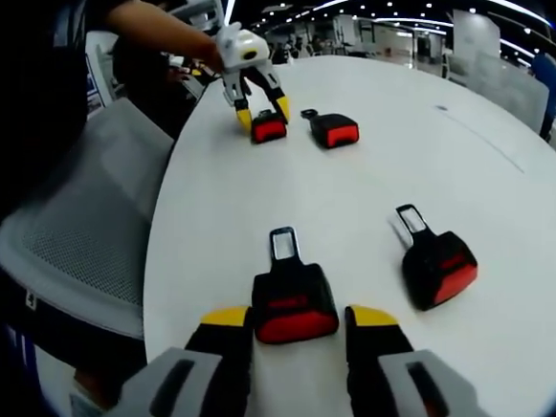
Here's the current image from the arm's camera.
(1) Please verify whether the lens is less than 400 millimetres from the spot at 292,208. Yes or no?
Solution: yes
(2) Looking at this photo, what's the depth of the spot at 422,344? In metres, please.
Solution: roughly 0.085 metres
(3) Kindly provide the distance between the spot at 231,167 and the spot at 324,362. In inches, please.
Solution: roughly 9.8 inches
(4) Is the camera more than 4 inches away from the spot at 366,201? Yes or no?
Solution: yes
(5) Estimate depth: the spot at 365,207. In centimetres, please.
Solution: roughly 17.5 centimetres
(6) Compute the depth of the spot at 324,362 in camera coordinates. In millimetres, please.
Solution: roughly 98 millimetres
